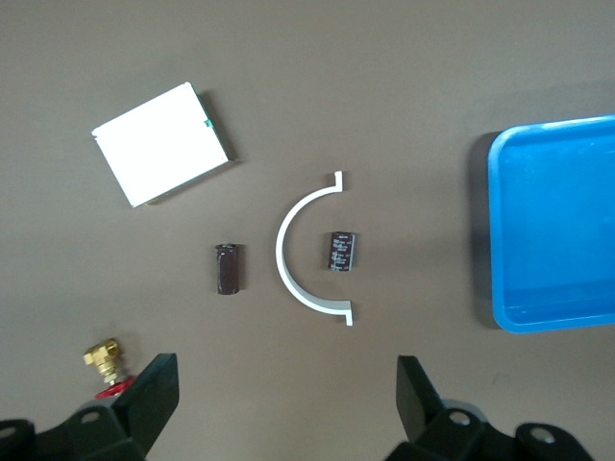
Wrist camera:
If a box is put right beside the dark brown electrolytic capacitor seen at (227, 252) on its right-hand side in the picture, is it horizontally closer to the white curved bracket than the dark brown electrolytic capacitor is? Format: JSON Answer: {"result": "yes"}
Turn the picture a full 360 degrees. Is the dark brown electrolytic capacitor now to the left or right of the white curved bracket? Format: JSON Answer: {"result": "left"}
